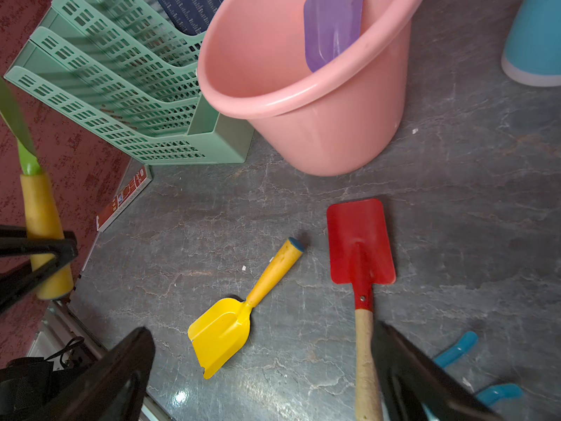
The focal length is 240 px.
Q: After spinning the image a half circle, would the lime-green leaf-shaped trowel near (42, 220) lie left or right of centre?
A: Right.
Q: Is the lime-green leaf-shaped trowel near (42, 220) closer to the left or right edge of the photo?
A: Left.
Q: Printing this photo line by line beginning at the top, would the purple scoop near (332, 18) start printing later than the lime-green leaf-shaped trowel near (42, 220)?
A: No.
